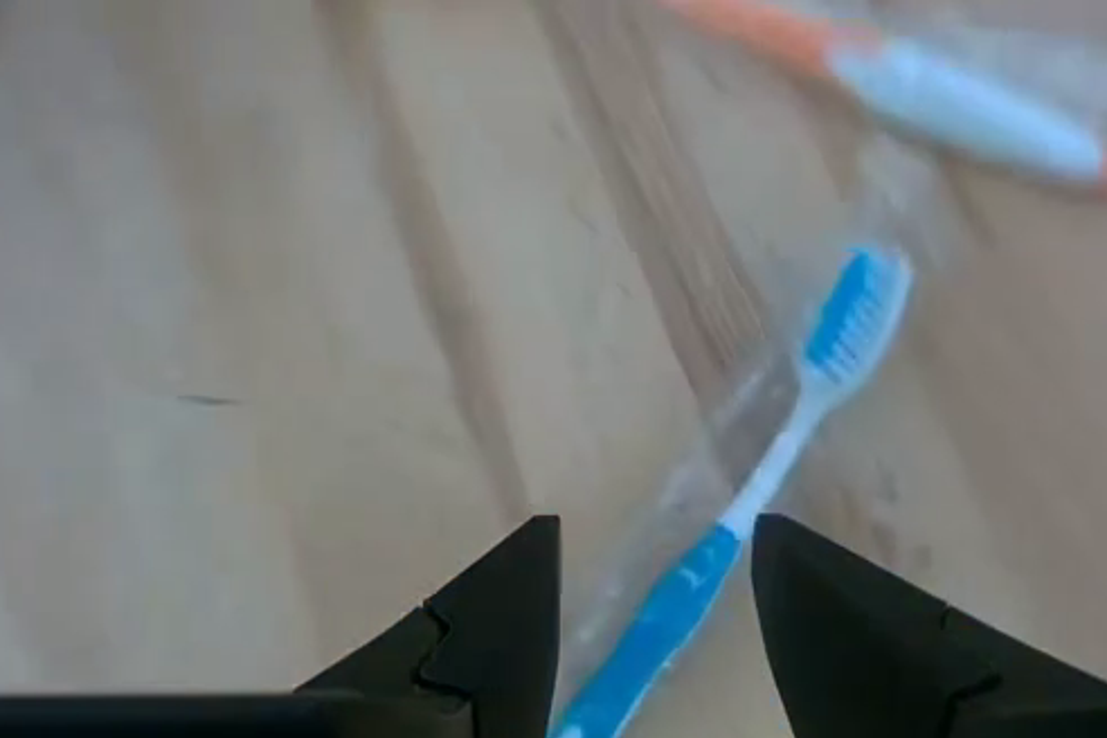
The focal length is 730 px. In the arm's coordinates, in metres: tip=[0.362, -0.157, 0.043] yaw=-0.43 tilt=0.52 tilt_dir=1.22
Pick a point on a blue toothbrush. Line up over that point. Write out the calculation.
Blue toothbrush: pixel (727, 541)
Going straight down, the gripper lands at: (645, 538)
Gap right in the image: about 0.017 m
Gap up in the image: about -0.001 m
Image right, in the arm's axes = (cos(yaw), sin(yaw)) = (cos(-0.43), sin(-0.43)) = (0.909, -0.417)
Image up, in the arm's axes = (-sin(yaw), cos(yaw)) = (0.417, 0.909)
Move = gap right * image right + gap up * image up = 0.017 * (0.909, -0.417) + (-0.001) * (0.417, 0.909) = (0.015, -0.008) m
New position = tip + move = (0.362, -0.157) + (0.015, -0.008) = (0.377, -0.165) m
Distance to move = sqrt(0.015^2 + (-0.008)^2) = 0.017 m
Lined up already (within 0.02 m)? 0.017 < 0.02, so yes
